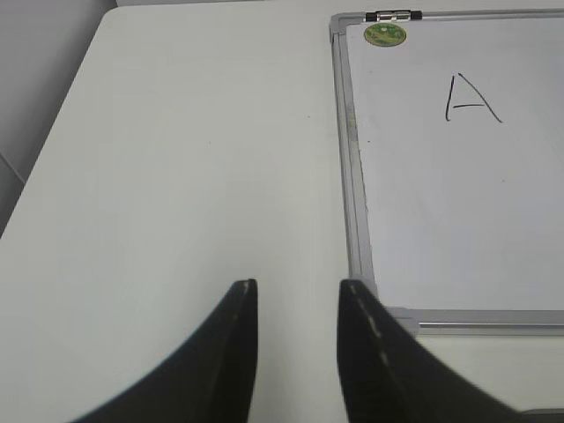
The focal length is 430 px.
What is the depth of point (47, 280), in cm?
38.8
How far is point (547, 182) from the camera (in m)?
0.434
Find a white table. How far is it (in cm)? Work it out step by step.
Pixel: (194, 158)
Endpoints: (14, 211), (342, 211)
Size in pixels = 342 - 14 = 328 px
Physical size ≈ 32.7 cm
Distance from the camera = focal length · physical size / size in pixels = 430 · 32.7 / 328 = 42.9 cm
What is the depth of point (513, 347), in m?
0.338
